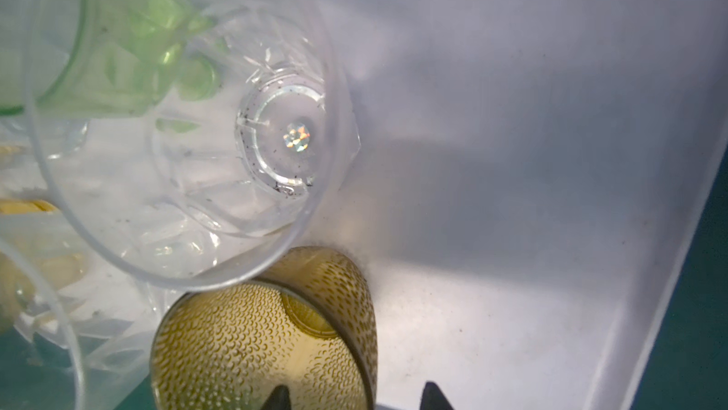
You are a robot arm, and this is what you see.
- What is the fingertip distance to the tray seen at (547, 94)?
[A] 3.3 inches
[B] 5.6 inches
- [B]
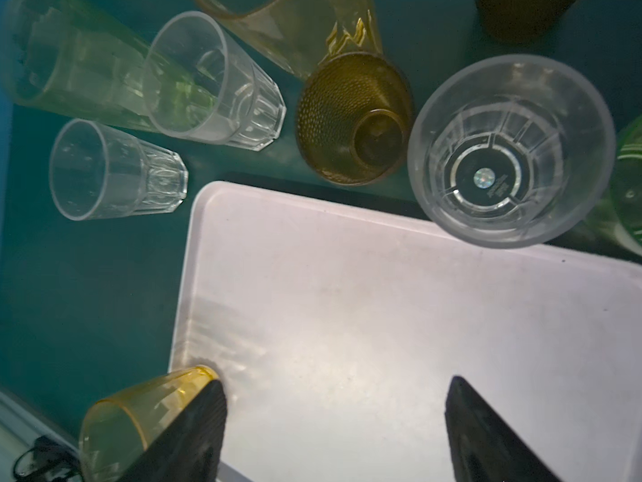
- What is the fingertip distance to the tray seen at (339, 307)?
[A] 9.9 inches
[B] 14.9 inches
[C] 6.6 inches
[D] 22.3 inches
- [C]
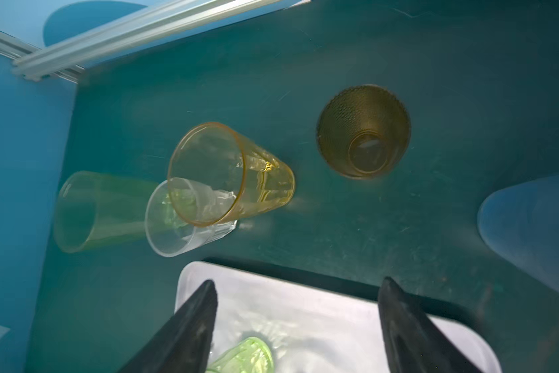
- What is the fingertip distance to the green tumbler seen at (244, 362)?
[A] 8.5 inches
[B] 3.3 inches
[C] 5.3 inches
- [A]
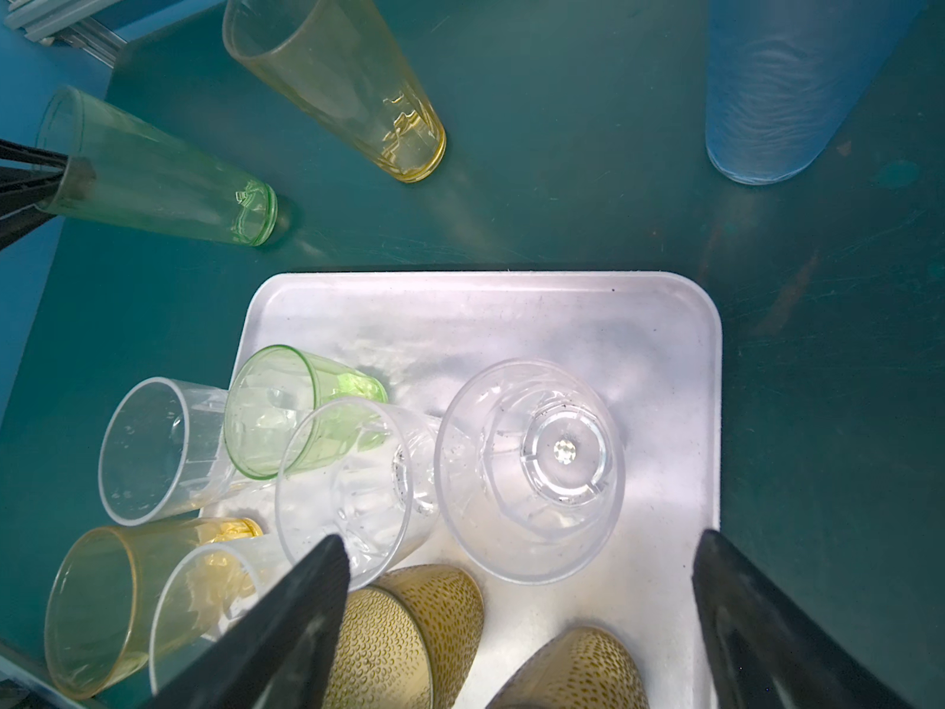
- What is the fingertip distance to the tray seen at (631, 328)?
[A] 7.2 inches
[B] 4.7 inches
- [A]
